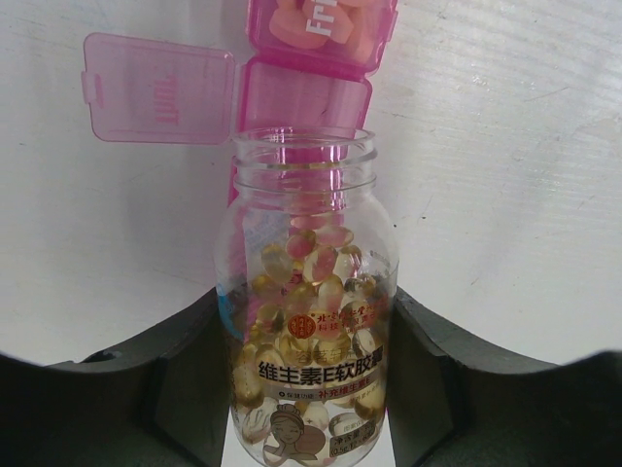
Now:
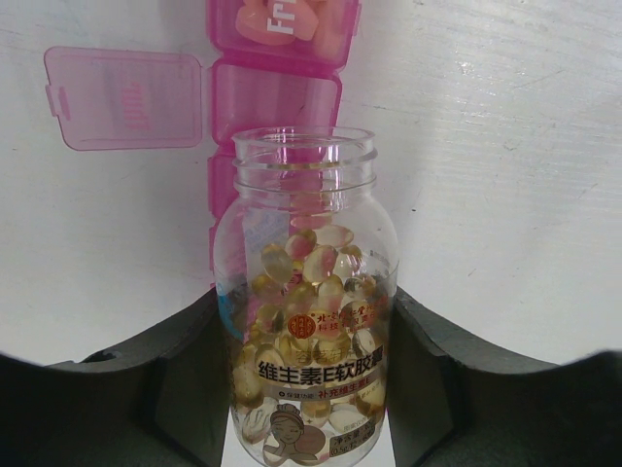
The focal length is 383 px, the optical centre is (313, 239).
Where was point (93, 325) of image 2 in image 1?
[85, 333]
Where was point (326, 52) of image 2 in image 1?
[359, 55]
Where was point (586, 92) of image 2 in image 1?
[588, 109]
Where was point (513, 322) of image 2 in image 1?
[511, 332]
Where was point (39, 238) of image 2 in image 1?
[37, 239]
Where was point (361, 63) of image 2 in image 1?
[383, 71]
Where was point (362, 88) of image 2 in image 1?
[383, 95]
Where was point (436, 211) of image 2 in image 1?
[445, 219]
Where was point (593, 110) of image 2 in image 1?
[593, 125]
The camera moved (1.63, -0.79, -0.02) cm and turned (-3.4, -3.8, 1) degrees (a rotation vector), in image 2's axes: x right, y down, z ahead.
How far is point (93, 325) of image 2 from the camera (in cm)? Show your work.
Same point in image 1: (85, 333)
Lens distortion: small
Without the rotation = (85, 333) rotated by (3.4, 3.8, -1) degrees = (122, 310)
Parallax in x = 122 - 93 = 29 px
Pixels from centre = 122 - 313 = -191 px
Depth = (focal length * move right - pixels from centre * move ahead) / parallax = (383 * 1.63 - (-191) * (-0.02)) / 29 = (624.29 - 3.82) / 29 = 620.47 / 29 = 21.4 cm
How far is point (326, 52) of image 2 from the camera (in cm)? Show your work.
Same point in image 1: (359, 55)
Lens distortion: small
Without the rotation = (359, 55) rotated by (3.4, 3.8, -1) degrees = (383, 23)
Parallax in x = 383 - 326 = 57 px
Pixels from centre = 383 - 313 = 70 px
Depth = (focal length * move right - pixels from centre * move ahead) / parallax = (383 * 1.63 - 70 * (-0.02)) / 57 = (624.29 - (-1.4)) / 57 = 625.69 / 57 = 11.0 cm
